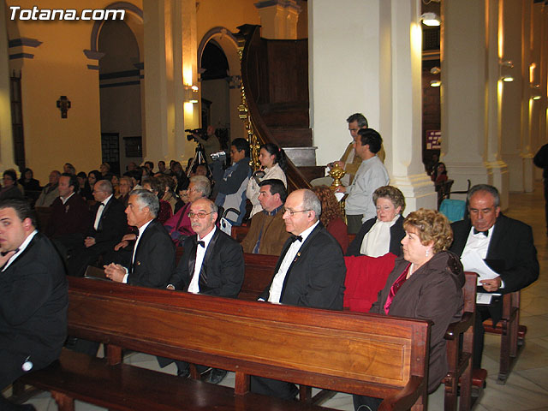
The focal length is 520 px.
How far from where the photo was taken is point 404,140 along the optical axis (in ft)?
22.4

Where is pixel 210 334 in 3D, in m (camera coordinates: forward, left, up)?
(2.79, 0.34, -0.69)

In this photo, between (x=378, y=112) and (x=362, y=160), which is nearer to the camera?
(x=362, y=160)

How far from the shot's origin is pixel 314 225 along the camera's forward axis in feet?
11.2

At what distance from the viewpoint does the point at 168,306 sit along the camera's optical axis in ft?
9.62

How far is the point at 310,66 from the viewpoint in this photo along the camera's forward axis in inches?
273

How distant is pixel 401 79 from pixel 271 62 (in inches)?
107

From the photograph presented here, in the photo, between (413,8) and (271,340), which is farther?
(413,8)

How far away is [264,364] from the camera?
2.62 m

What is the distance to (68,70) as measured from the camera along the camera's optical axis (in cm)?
1500

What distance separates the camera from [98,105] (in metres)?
15.7

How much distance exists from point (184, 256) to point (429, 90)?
19.3 metres

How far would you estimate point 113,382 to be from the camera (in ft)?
9.56

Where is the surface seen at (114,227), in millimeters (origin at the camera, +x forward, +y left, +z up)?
(6129, 1882, -257)

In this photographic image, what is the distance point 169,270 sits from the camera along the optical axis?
13.0 feet

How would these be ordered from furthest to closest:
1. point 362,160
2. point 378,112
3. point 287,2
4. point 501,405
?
point 287,2
point 378,112
point 362,160
point 501,405

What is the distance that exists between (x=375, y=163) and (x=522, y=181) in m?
14.7

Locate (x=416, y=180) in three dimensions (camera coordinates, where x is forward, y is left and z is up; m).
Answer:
(6.85, -1.88, 0.33)

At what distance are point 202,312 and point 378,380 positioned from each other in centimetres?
99

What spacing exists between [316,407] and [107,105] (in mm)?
21524

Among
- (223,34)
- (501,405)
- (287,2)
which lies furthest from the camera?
(223,34)

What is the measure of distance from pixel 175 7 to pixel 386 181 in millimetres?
9402

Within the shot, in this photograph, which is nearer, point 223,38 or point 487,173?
point 487,173
